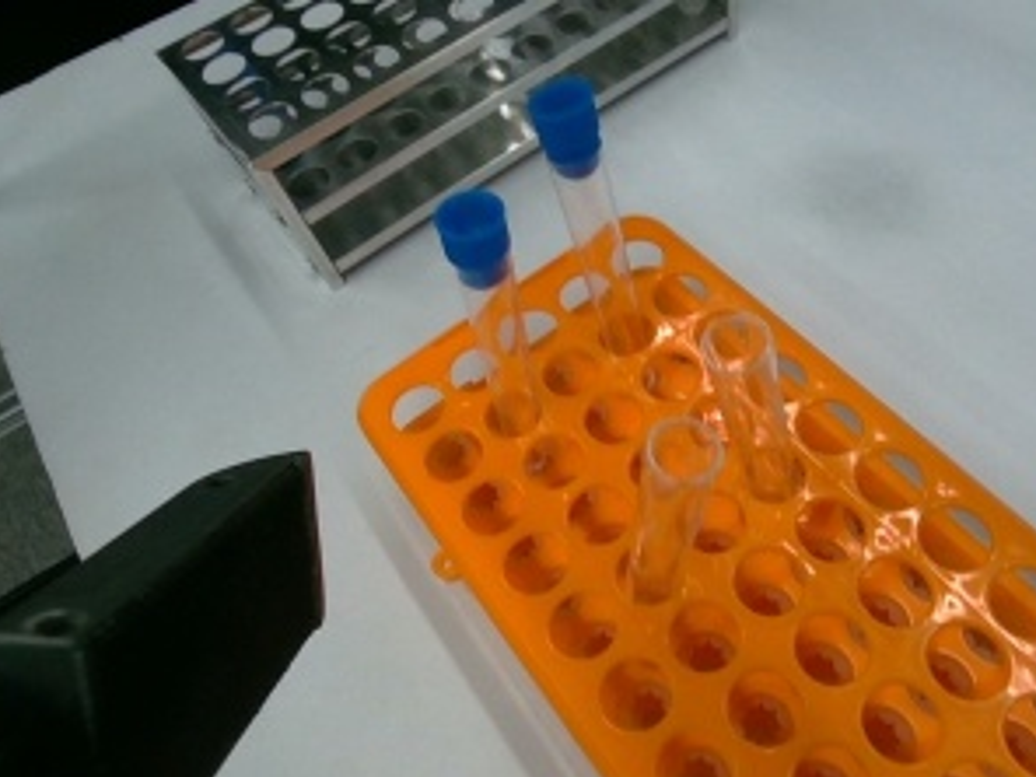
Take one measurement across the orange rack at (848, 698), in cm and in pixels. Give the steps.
Physical size ≈ 12.4 cm
Edges: (604, 771), (976, 479)
Size in the image = √((976 − 604)² + (771 − 479)²) = 473 px
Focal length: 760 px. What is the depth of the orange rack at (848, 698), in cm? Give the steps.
Depth = focal length × physical size / size in the image = 760 × 12.4 / 473 = 19.9 cm
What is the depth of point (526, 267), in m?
0.332
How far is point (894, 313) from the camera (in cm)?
29.4
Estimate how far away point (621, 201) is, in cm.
34.5
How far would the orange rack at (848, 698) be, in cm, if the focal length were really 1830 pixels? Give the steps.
Depth = focal length × physical size / size in the image = 1830 × 12.4 / 473 = 48.0 cm
